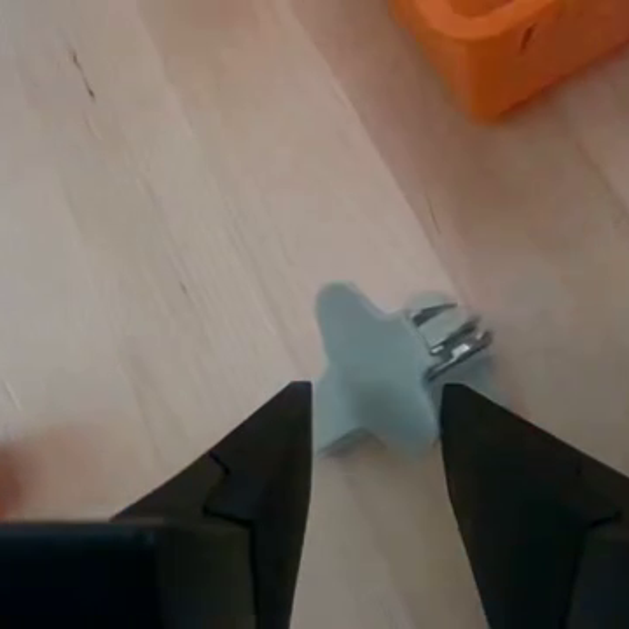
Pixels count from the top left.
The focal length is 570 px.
### does the gripper's pointing line pass within 20 millimeters of the grey-blue stapler remover @ column 374, row 371
a: Yes
b: No
a

### Along the approach direction, how far is the grey-blue stapler remover @ column 374, row 371 past the fingertips?
a: 8 millimeters
b: 16 millimeters
c: 4 millimeters
d: 34 millimeters
d

